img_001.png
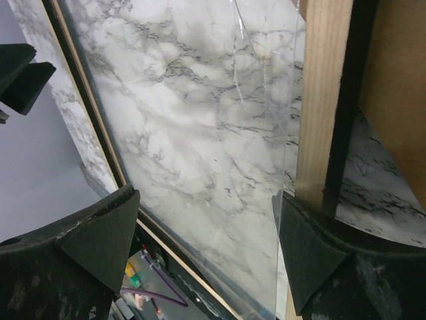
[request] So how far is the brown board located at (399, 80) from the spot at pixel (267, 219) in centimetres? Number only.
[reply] 13.2
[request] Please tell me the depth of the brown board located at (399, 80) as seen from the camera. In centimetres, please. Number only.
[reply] 9.5
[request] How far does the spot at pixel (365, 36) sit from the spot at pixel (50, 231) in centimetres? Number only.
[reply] 12.9
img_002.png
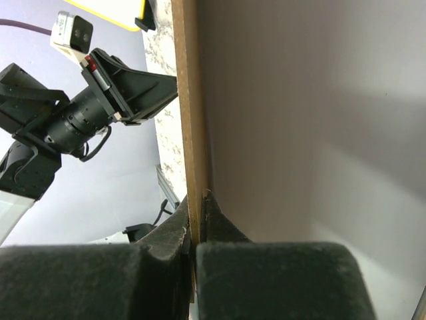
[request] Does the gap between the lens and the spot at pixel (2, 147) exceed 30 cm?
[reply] yes
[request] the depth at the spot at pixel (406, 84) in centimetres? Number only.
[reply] 13.5
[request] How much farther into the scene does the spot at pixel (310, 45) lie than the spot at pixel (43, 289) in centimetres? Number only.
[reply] 16.4
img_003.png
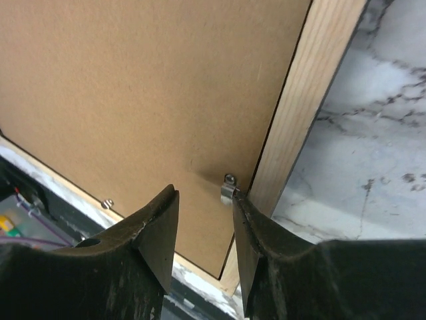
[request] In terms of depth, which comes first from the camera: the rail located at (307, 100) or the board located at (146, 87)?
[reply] rail
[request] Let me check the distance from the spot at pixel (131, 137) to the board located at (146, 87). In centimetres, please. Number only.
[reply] 4.3
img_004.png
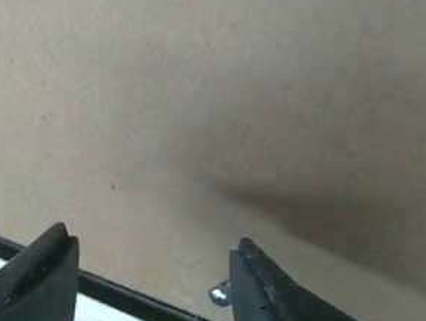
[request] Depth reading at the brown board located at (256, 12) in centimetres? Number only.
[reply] 14.0
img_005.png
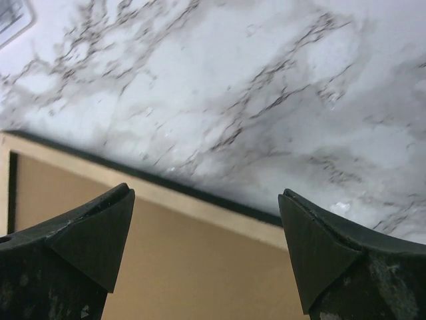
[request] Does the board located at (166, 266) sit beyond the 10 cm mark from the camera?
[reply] yes
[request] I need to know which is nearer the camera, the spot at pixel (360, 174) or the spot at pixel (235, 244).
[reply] spot at pixel (360, 174)
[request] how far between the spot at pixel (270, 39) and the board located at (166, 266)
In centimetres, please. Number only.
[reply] 21.1
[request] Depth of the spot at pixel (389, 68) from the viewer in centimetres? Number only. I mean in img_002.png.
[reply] 14.7
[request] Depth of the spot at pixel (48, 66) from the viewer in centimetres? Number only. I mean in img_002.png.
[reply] 60.7
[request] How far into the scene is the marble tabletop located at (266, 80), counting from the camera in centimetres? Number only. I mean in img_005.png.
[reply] 19.3
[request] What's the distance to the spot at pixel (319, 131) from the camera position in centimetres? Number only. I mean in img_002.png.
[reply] 20.9
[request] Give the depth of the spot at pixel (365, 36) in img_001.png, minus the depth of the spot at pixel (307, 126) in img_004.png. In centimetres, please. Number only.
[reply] -5.3
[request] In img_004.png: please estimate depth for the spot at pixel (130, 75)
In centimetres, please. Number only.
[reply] 16.6
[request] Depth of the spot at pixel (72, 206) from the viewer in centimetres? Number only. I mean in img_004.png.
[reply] 20.0
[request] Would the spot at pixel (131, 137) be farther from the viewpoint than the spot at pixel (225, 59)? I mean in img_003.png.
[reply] yes
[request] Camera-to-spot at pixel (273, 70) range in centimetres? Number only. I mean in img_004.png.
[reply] 14.5
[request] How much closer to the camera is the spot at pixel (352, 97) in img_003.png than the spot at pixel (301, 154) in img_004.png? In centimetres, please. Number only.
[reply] 4.3
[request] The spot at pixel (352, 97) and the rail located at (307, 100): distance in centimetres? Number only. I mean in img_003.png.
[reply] 2.1
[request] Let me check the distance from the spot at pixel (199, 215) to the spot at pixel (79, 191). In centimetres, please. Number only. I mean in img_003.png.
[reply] 15.9
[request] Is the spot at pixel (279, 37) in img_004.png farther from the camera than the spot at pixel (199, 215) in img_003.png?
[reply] no
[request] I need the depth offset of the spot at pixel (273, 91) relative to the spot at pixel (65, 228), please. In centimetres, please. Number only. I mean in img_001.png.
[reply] 5.5
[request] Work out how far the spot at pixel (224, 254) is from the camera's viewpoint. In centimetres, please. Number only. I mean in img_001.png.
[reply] 28.7
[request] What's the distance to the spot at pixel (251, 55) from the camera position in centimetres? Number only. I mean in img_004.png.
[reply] 14.6
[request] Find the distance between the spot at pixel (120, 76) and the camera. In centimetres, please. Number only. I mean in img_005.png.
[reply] 22.5
